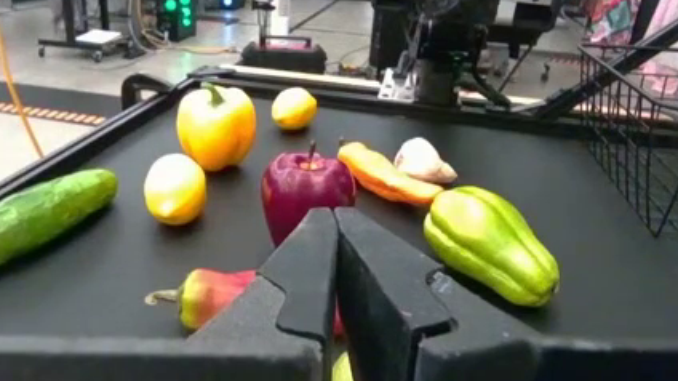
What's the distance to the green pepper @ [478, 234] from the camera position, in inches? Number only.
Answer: 14.4
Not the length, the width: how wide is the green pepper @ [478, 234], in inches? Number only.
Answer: 2.4
